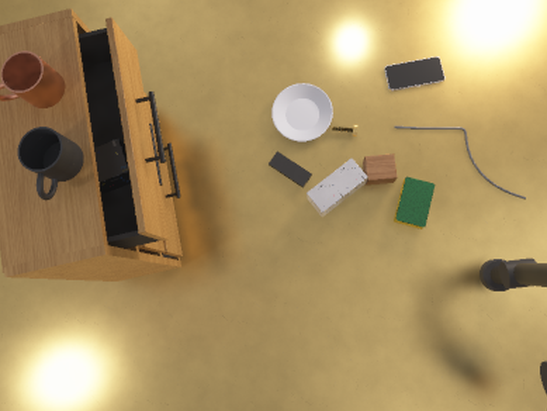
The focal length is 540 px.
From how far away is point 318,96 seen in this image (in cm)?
135.7

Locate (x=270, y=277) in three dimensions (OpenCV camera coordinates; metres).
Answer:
(-0.007, 0.171, 1.314)

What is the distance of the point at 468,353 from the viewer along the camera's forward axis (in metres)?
1.255

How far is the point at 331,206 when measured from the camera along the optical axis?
1.245 m

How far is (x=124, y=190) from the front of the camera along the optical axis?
1.026 meters

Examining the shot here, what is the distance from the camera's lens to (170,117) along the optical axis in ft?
4.573

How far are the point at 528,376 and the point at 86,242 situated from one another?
0.987m

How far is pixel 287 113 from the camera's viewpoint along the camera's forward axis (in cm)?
136.7

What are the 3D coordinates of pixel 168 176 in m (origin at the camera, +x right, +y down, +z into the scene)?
(-0.261, -0.072, 1.343)

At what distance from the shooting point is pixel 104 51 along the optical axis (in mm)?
1026

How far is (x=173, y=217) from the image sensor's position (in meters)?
1.311

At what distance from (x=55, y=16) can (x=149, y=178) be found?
0.325m

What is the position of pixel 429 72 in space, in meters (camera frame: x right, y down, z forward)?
(0.391, -0.334, 1.350)

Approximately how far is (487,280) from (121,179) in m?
0.825

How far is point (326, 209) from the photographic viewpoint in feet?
4.080
